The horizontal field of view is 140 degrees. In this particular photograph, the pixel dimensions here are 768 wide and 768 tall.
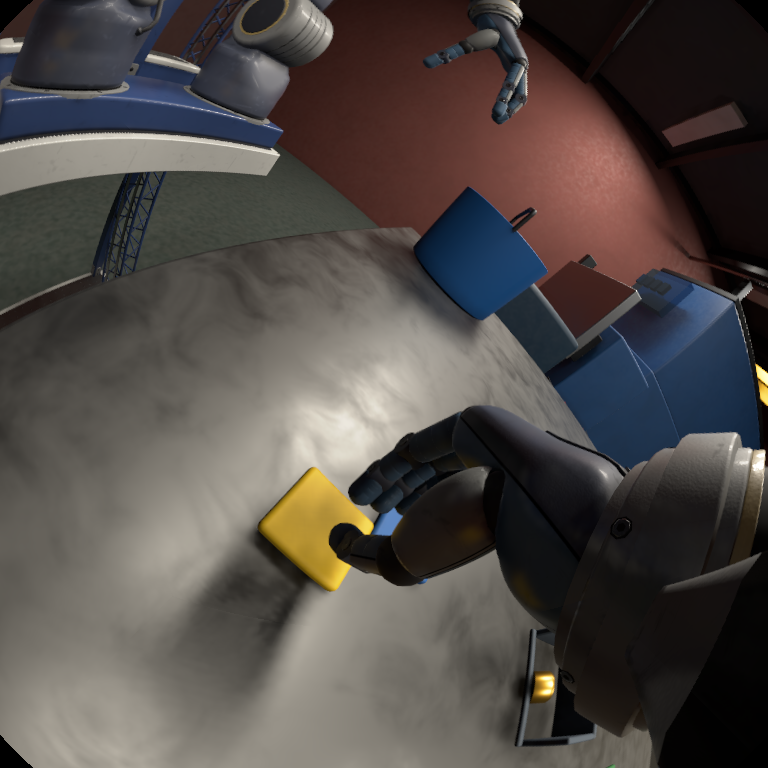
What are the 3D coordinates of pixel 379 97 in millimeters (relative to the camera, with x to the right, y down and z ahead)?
(-66, -4195, 3238)

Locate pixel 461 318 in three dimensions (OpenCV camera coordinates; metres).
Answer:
(0.178, -0.150, 0.695)

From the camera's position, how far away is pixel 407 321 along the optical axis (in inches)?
18.23

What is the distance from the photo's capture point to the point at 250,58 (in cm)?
22.2

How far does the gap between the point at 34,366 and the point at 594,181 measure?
507.8cm

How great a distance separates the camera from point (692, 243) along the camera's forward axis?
2749 mm

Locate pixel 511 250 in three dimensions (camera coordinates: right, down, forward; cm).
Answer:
(28.2, -29.5, 61.2)

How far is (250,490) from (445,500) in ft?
0.433

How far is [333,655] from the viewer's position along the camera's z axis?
0.423 feet

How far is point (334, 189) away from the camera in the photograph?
409.7 cm

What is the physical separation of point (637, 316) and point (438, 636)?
386.1 cm

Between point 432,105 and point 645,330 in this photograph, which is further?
point 432,105

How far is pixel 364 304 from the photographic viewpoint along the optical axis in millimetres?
400

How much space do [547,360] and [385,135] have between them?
4.187m

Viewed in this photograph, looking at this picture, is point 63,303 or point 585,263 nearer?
point 63,303

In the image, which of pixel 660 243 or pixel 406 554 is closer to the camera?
pixel 406 554

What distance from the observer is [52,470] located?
0.086m

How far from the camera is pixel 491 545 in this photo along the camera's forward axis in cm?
7.1

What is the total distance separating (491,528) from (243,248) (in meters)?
0.337

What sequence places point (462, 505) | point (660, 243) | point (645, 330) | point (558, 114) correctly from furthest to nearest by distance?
1. point (660, 243)
2. point (558, 114)
3. point (645, 330)
4. point (462, 505)

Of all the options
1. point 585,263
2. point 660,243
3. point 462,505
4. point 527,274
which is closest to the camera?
point 462,505

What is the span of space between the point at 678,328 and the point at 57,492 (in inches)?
138.24

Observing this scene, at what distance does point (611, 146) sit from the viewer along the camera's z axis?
2628mm
